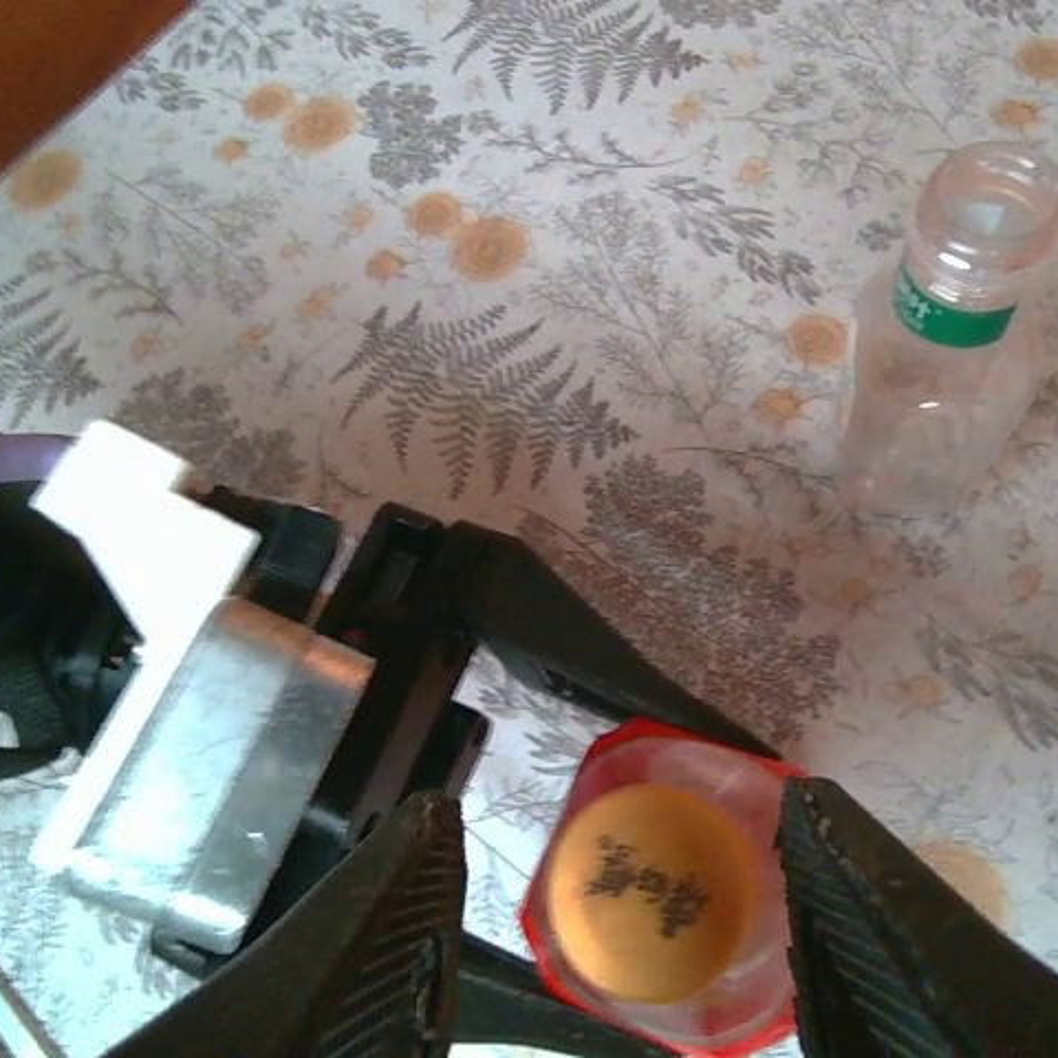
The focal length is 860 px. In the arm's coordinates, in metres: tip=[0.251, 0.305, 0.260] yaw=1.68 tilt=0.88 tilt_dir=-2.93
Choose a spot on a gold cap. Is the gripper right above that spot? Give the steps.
Gold cap: pixel (655, 887)
Spot straight below the gripper: (648, 841)
Error right in the picture ~ 0.000 m
Error up in the picture ~ -0.006 m
Picture right, in the arm's axes = (cos(yaw), sin(yaw)) = (cos(1.68), sin(1.68)) = (-0.109, 0.994)
Picture up, in the arm's axes = (-sin(yaw), cos(yaw)) = (-0.994, -0.109)
Move = error right * picture right + error up * picture up = 0.000 * (-0.109, 0.994) + (-0.006) * (-0.994, -0.109) = (0.006, 0.001) m
Goal = tip + move = (0.251, 0.305) + (0.006, 0.001) = (0.257, 0.306) m
Distance to move = sqrt(0.006**2 + 0.001**2) = 0.006 m
Lined up (within 0.02 m)? 0.006 < 0.02, so yes
